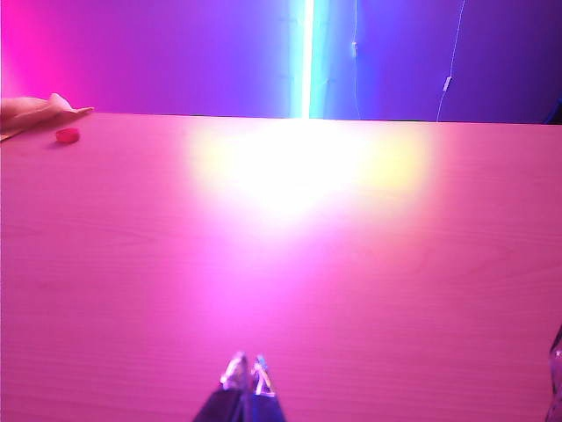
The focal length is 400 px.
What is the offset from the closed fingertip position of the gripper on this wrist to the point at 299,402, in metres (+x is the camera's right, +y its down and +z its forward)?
(0.016, 0.077, 0.148)

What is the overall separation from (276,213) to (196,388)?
21.5 centimetres

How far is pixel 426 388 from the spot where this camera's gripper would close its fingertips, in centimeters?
19.7

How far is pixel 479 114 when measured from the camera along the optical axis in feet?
5.88

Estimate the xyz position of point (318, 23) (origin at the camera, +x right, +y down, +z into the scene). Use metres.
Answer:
(0.124, -0.787, 1.670)

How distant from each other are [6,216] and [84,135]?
9.44 inches

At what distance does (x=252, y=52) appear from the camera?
1.73 m

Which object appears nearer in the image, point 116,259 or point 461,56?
point 116,259

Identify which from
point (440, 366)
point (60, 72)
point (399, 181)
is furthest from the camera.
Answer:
point (60, 72)

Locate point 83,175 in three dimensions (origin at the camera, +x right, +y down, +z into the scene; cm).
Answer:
(-25.9, -4.6, 50.7)

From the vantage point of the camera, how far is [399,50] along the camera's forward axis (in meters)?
1.70

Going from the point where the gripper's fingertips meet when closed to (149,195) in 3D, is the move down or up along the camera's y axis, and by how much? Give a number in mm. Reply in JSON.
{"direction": "up", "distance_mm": 57}

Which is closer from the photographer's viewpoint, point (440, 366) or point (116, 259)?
point (440, 366)

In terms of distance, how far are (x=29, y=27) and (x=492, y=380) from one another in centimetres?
210.1

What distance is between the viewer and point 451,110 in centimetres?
179.3

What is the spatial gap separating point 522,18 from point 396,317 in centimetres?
177.5

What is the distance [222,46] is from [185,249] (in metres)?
1.55

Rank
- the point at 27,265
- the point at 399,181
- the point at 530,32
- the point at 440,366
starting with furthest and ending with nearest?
the point at 530,32
the point at 399,181
the point at 27,265
the point at 440,366

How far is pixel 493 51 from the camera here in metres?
1.67

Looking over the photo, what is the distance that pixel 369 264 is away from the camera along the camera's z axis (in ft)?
1.17

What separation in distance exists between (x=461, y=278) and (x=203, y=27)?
1653 millimetres

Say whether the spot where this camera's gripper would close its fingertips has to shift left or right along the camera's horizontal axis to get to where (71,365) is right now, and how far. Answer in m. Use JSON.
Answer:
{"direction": "left", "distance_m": 0.134}

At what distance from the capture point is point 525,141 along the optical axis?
2.007 feet

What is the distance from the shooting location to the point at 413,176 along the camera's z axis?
508 mm

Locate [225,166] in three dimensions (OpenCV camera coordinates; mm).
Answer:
(-85, -61, 534)

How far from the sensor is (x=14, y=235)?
0.39m

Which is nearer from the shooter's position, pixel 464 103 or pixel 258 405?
pixel 258 405
